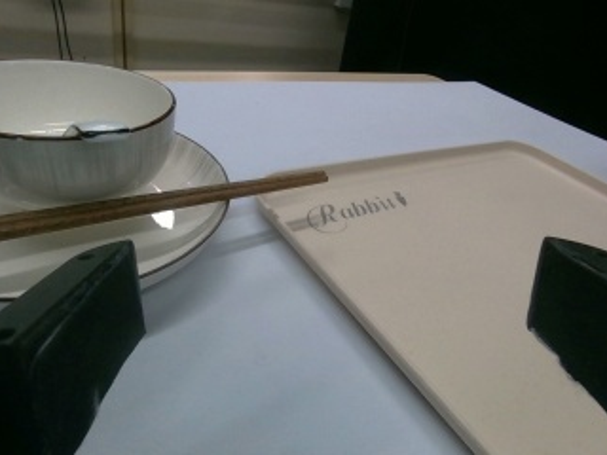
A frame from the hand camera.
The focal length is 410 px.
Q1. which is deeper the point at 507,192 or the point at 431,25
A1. Farther: the point at 431,25

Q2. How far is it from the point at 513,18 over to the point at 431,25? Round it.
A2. Roughly 0.29 m in a straight line.

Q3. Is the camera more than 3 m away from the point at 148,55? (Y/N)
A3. N

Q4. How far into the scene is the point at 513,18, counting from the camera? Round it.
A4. The depth is 1.09 m.

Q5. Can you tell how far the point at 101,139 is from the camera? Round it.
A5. About 0.18 m.

